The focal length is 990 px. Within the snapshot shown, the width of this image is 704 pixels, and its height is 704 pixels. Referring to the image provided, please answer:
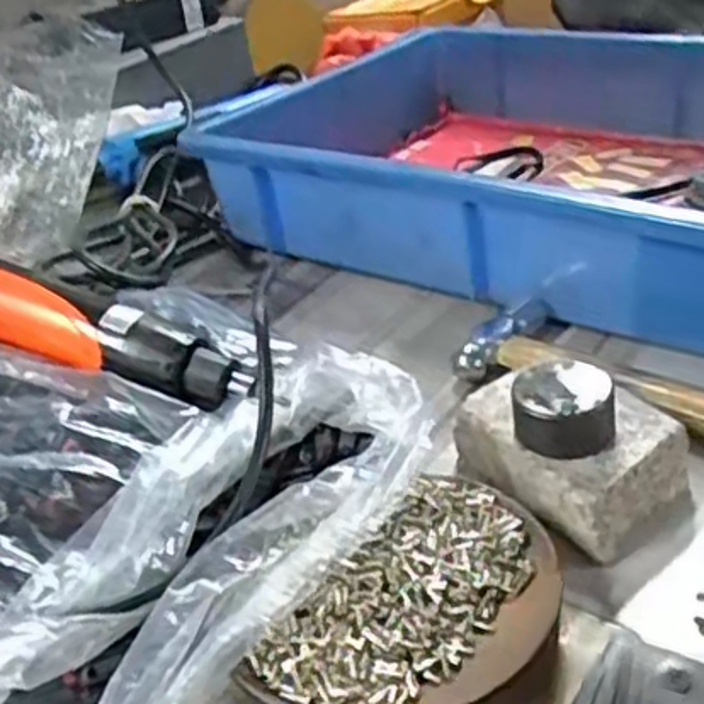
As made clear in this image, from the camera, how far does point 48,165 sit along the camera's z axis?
22.55 inches

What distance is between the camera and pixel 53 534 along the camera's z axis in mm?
367

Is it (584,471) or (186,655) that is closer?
(186,655)

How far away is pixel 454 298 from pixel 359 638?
258 millimetres

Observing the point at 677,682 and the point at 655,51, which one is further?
the point at 655,51

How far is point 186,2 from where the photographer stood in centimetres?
75.8

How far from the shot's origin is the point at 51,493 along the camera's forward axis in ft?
1.223

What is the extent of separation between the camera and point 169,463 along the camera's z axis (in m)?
0.376

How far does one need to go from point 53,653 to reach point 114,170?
41.4 cm

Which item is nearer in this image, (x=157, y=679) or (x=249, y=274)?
(x=157, y=679)

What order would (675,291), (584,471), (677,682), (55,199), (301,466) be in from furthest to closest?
(55,199)
(675,291)
(301,466)
(584,471)
(677,682)

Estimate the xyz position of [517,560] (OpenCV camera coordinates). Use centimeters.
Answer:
(5.8, 7.2, 34.8)

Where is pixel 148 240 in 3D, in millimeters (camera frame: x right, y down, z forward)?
(-116, -64, 566)

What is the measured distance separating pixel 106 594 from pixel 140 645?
0.117ft

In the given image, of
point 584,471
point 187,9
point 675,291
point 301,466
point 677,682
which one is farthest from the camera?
point 187,9

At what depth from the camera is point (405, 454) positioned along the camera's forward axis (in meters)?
0.378

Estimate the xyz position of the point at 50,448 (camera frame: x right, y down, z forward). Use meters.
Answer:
(-0.116, 0.037, 0.387)

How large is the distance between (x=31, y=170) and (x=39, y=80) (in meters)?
0.052

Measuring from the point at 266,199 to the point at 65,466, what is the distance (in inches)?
10.08

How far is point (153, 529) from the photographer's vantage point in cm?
36.1

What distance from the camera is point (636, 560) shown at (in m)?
0.361

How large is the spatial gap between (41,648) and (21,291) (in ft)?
0.597

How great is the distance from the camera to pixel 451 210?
50.0cm
